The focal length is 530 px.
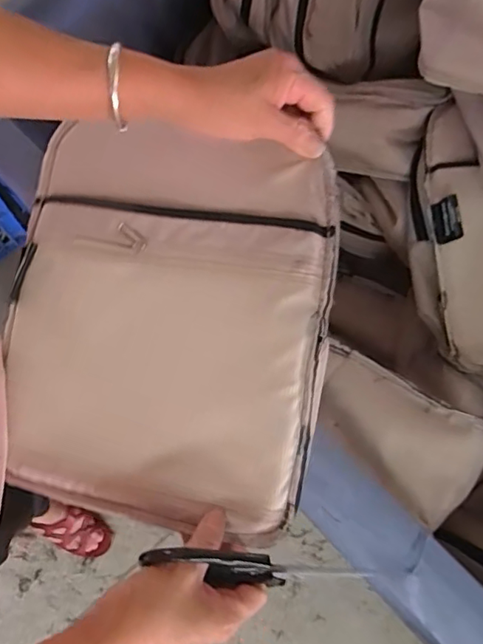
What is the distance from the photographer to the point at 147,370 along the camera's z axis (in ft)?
1.50

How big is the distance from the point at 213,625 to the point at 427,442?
0.29 metres

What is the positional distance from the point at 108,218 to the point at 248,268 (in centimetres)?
13.8

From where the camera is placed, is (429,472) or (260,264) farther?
(429,472)

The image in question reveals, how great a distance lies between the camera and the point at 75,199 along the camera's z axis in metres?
0.48

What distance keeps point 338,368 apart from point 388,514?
154 mm

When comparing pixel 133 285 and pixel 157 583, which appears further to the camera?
pixel 133 285

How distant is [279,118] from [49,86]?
18.0cm

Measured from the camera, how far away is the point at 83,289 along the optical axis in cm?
47.3

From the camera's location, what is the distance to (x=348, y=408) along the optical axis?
1.876ft

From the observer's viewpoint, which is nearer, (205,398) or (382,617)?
(205,398)

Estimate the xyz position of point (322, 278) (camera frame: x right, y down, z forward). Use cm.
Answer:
(6.3, -3.5, 44.8)

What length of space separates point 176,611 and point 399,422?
0.30 meters

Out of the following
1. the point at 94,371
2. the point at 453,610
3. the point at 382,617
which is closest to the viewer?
the point at 94,371

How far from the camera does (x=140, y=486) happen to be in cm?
44.3

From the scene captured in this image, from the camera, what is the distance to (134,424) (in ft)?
1.48

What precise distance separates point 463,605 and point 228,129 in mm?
476

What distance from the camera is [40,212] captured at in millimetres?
480

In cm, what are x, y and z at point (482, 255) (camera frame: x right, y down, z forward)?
(31.2, -8.7, 75.3)

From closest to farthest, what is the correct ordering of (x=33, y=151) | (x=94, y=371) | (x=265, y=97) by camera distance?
1. (x=265, y=97)
2. (x=94, y=371)
3. (x=33, y=151)

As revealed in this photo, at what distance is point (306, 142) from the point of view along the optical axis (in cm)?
45.4

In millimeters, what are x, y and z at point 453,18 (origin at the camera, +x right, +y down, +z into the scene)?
(229, -335, 629)

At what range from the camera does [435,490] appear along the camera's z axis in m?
0.56
